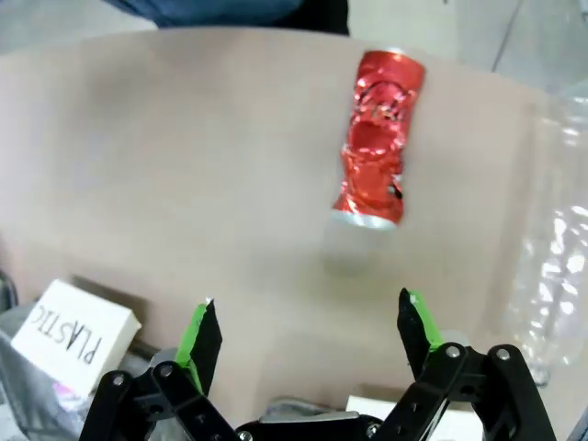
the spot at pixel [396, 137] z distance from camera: 8.6 in.
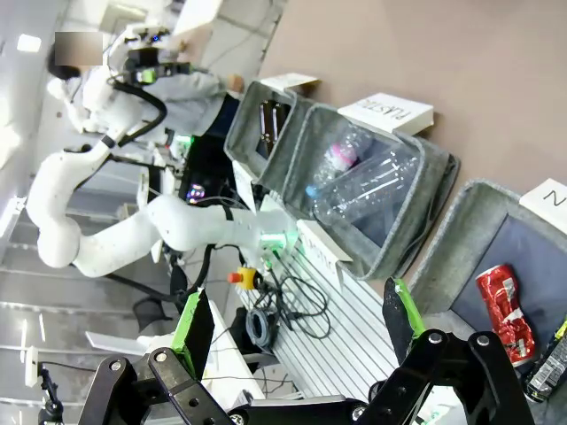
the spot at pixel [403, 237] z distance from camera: 17.0 in.
